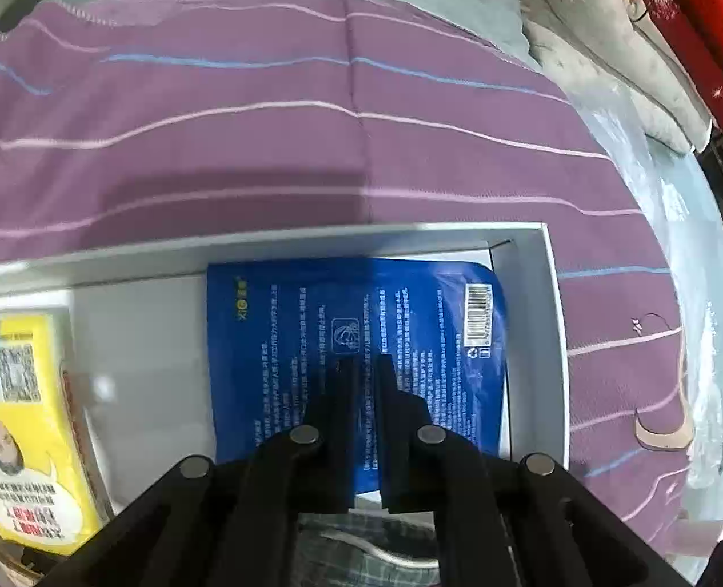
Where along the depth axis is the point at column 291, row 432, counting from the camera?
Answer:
Close to 3.2 in.
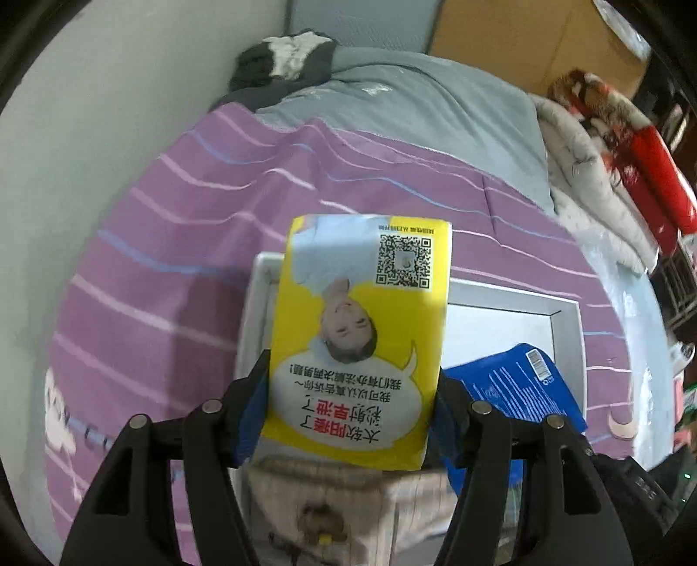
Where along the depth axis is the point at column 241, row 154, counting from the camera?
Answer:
Close to 8.8 in.
